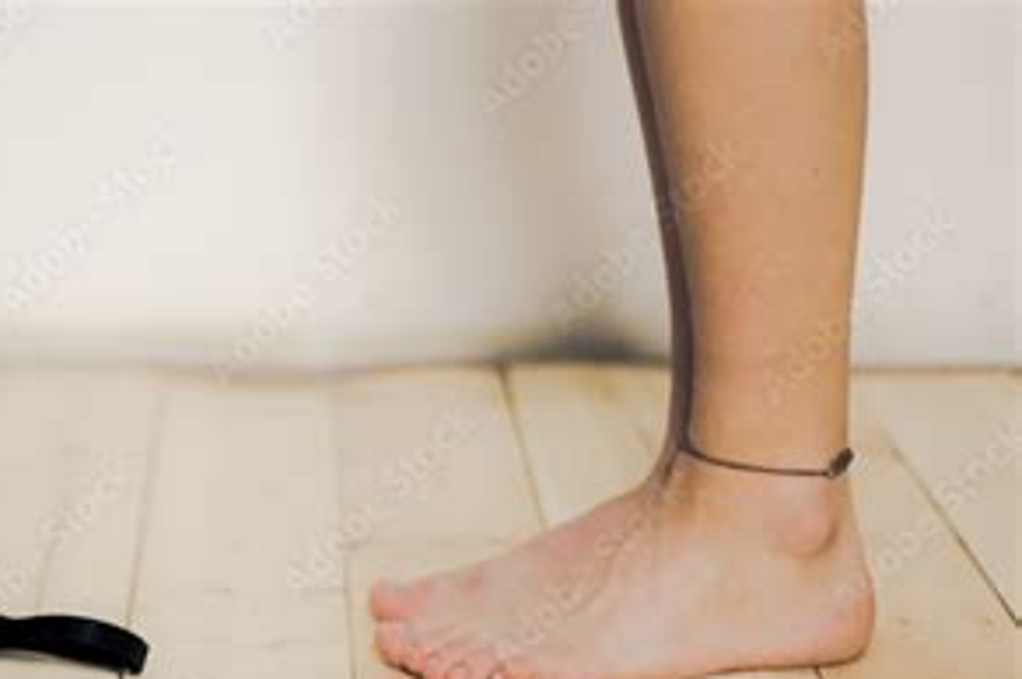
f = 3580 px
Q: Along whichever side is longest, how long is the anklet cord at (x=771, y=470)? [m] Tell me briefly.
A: End to end, the anklet cord at (x=771, y=470) spans about 0.08 m.
